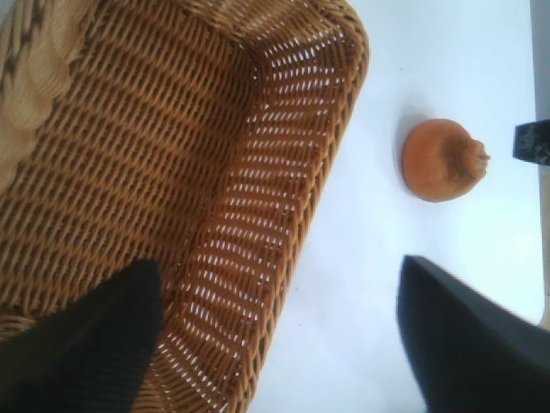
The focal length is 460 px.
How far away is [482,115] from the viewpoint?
55.3 cm

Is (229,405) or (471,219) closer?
(229,405)

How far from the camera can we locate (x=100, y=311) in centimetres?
9.1

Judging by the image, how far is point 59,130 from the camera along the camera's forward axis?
0.28 m

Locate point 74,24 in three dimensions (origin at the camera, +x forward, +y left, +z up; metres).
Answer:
(0.264, 0.113, 0.103)

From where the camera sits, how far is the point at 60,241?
28.8cm

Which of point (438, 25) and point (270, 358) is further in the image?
point (438, 25)

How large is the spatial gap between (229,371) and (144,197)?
12.6 cm

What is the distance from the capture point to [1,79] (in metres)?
0.20

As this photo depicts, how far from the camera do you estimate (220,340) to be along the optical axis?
301mm

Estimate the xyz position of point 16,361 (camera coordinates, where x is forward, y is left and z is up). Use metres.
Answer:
(0.073, 0.039, -0.023)

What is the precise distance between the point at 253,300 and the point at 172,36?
184 millimetres

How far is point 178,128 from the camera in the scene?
32.5cm

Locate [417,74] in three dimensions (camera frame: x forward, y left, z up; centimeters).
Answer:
(47.9, -14.8, 13.8)

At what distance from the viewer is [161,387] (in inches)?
11.46

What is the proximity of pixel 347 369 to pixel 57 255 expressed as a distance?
0.30 metres

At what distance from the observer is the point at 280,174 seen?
0.32 metres

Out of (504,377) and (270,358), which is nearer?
(504,377)

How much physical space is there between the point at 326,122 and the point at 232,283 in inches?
4.85

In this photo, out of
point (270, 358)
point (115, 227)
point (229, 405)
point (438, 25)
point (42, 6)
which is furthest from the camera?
point (438, 25)

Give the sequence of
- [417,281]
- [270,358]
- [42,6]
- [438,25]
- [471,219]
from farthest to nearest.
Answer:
1. [471,219]
2. [438,25]
3. [270,358]
4. [42,6]
5. [417,281]

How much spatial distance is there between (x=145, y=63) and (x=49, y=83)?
6.6 centimetres

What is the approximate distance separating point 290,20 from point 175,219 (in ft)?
0.52
